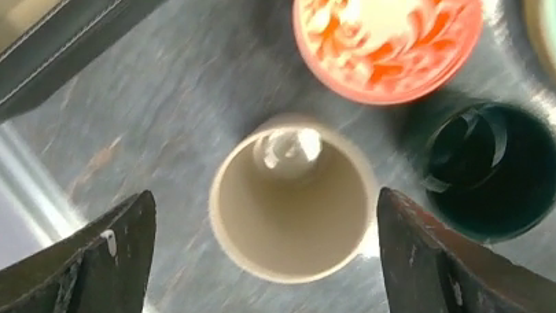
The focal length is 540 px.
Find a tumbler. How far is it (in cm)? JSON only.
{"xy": [291, 196], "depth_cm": 38.1}
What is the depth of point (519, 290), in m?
0.080
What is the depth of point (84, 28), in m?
0.320
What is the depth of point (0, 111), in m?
0.337
